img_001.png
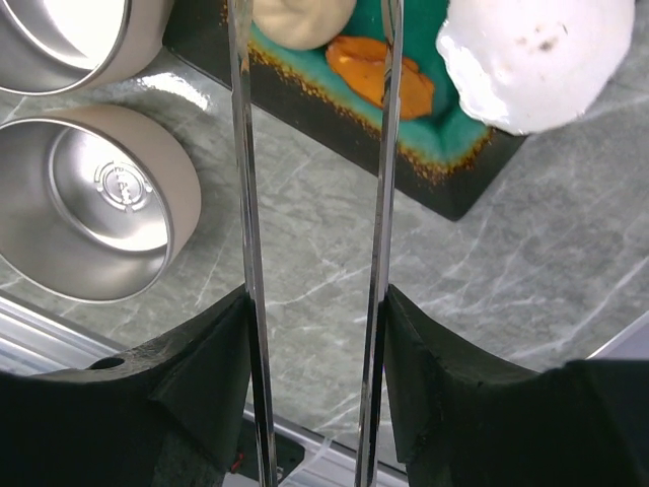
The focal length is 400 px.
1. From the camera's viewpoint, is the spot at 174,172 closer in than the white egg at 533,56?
No
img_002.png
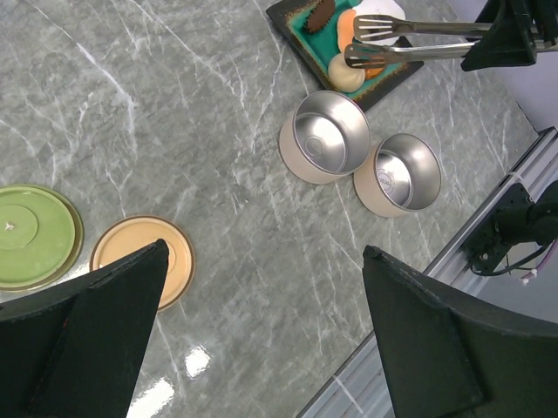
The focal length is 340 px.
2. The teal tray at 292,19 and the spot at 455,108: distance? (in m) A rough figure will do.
0.34 m
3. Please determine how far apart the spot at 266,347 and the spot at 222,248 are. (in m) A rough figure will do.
0.14 m
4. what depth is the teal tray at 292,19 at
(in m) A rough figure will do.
0.51 m
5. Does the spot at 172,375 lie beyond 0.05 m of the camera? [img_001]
Yes
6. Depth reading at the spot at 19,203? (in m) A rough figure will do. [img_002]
0.36 m
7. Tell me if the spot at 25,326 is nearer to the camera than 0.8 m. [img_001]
Yes
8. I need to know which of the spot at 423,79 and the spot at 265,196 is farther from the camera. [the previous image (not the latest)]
The spot at 265,196
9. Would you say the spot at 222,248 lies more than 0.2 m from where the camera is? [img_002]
Yes
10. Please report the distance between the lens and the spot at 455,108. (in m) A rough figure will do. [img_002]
0.62 m
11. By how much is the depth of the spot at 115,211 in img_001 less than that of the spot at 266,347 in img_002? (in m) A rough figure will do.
0.14 m
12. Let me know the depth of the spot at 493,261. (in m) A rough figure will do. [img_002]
0.57 m
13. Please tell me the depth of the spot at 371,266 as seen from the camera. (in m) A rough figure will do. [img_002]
0.13 m
